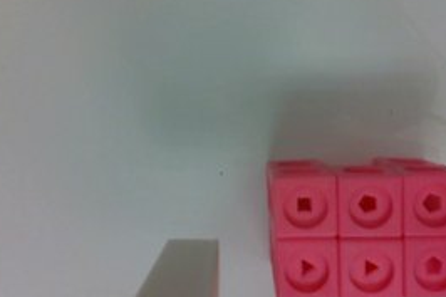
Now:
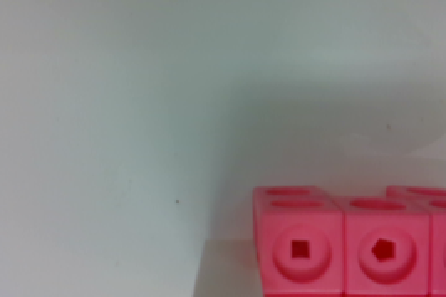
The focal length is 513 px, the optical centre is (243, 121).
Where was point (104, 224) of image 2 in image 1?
[161, 193]
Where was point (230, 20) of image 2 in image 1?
[261, 28]
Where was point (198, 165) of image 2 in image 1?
[236, 145]
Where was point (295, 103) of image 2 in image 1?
[314, 94]
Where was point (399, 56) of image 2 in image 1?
[399, 55]
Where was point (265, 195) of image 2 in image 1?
[292, 168]
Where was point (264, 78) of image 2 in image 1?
[288, 74]
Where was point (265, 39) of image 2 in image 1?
[290, 43]
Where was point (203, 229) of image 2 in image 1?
[240, 197]
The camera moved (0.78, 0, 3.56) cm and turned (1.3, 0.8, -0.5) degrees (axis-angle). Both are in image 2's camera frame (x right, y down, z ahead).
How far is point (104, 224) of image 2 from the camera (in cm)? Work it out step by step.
Same point in image 1: (161, 193)
Lens distortion: small
With the camera's turn undone = (161, 193) rotated by (-1.3, -0.8, 0.5) degrees = (153, 204)
Parallax in x = 153 − 104 = 49 px
Pixels from centre = 153 − 243 = -90 px
Depth = (focal length × move right − pixels from centre × move ahead) / parallax = (513 × 0.78 − (-90) × 3.56) / 49 = (400.14 − (-320.4)) / 49 = 720.54 / 49 = 14.7 cm
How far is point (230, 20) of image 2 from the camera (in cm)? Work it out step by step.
Same point in image 1: (261, 28)
Lens distortion: small
With the camera's turn undone = (261, 28) rotated by (-1.3, -0.8, 0.5) degrees = (255, 40)
Parallax in x = 255 − 230 = 25 px
Pixels from centre = 255 − 243 = 12 px
Depth = (focal length × move right − pixels from centre × move ahead) / parallax = (513 × 0.78 − 12 × 3.56) / 25 = (400.14 − 42.72) / 25 = 357.42 / 25 = 14.3 cm
